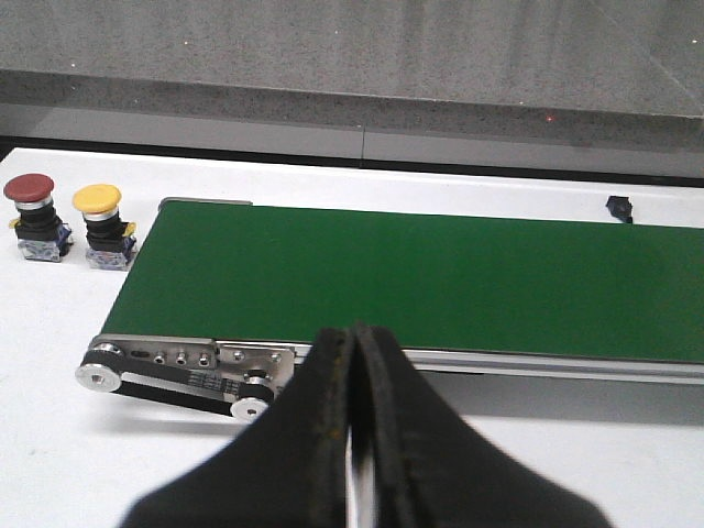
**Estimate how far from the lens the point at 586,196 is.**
634 millimetres

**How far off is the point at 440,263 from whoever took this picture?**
429 millimetres

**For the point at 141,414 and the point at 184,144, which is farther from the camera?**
the point at 184,144

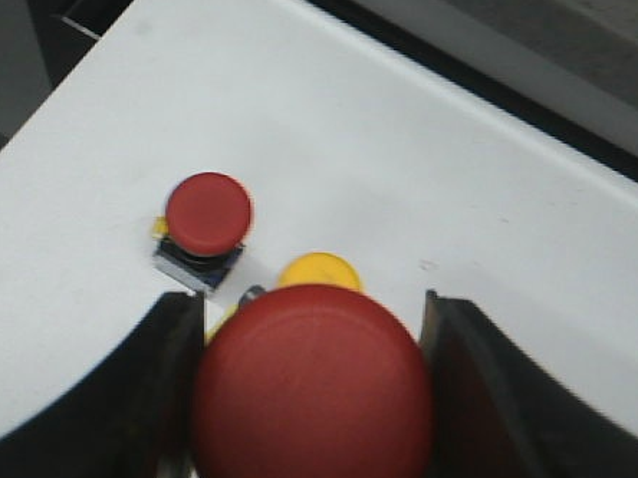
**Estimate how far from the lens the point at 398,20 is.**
427 millimetres

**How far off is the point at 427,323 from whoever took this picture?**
123 millimetres

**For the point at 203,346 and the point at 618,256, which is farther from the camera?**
the point at 618,256

